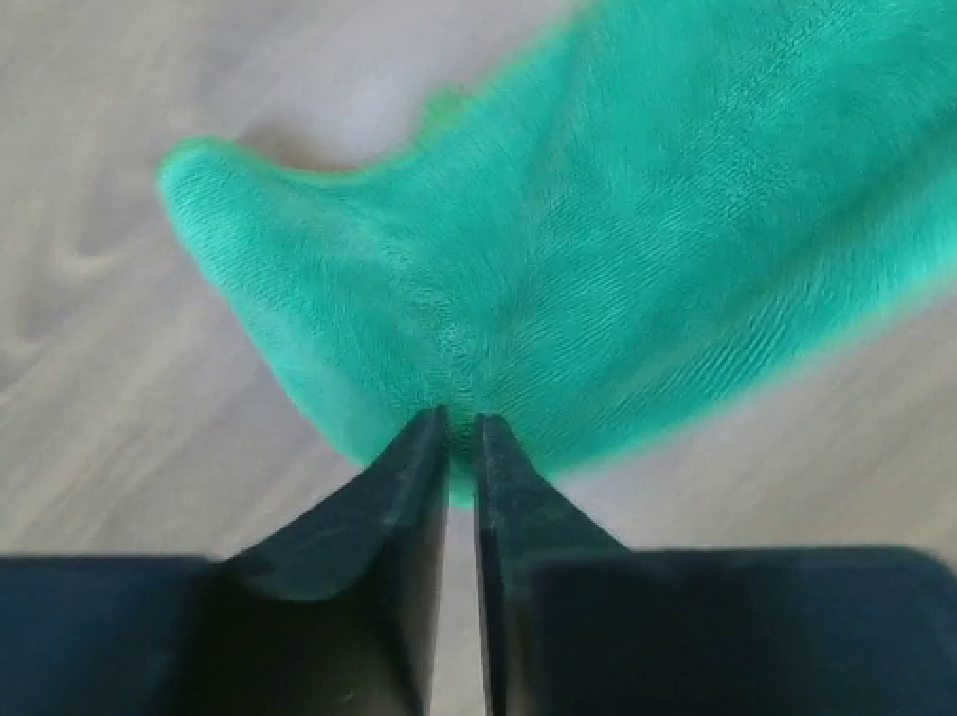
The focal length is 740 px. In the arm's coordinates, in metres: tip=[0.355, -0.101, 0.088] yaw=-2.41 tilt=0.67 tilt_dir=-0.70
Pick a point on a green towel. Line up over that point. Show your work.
Green towel: at (821, 95)
Where the gripper would land: (490, 353)
Error right in the picture ≈ 0.084 m
Error up in the picture ≈ 0.068 m
Picture right, in the arm's axes = (cos(yaw), sin(yaw)) = (cos(-2.41), sin(-2.41)) = (-0.744, -0.668)
Picture up, in the arm's axes = (-sin(yaw), cos(yaw)) = (0.668, -0.744)
Move = error right × picture right + error up × picture up = 0.084 × (-0.744, -0.668) + 0.068 × (0.668, -0.744) = (-0.017, -0.107) m
Goal = tip + move = (0.355, -0.101) + (-0.017, -0.107) = (0.338, -0.208) m
Length of the move = √((-0.017)² + (-0.107)²) = 0.108 m
Lined up already (within 0.02 m)? 0.108 ≥ 0.02, so no
